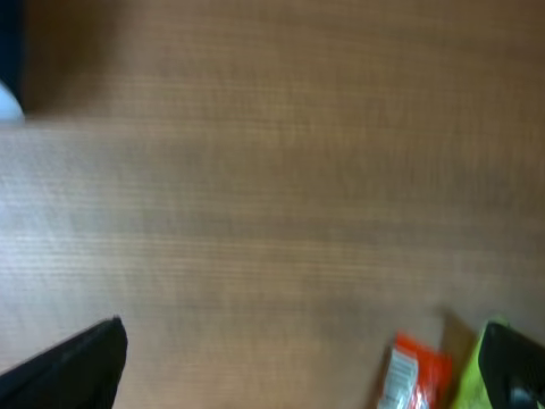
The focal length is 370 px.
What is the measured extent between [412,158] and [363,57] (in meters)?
0.069

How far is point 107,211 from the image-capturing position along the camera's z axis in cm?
20.6

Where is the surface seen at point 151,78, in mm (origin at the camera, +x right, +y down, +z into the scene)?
(-69, -72, 217)

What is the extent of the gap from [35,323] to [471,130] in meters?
0.266

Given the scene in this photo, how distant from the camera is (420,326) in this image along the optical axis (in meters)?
0.199

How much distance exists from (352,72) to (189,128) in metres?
0.103

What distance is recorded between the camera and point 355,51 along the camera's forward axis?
0.222 meters

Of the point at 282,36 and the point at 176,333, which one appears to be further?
the point at 282,36

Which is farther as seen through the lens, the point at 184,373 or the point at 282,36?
the point at 282,36

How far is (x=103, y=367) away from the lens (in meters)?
0.088

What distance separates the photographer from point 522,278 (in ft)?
0.668

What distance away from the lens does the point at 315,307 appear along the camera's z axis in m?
0.201

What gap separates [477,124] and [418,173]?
0.051 m

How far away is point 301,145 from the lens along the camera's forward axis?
0.699 ft

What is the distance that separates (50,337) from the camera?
0.197 m

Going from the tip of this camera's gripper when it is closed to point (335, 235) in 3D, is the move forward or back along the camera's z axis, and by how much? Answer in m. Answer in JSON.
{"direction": "forward", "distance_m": 0.112}

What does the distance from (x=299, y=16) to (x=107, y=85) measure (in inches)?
4.72

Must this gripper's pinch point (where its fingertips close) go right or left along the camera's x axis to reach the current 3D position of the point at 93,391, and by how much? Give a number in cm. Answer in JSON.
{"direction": "left", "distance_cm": 4.8}

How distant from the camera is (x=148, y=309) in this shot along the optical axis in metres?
0.200

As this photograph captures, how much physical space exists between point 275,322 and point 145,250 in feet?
0.261

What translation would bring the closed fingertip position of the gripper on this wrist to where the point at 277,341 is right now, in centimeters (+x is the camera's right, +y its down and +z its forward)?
(-0.5, 3.9, 10.3)

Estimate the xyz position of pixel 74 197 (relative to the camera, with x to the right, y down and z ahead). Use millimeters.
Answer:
(-106, -4, 207)

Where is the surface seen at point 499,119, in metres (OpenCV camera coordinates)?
(0.141, -0.053, 0.217)

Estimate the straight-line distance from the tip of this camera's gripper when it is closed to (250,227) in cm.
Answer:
11.5
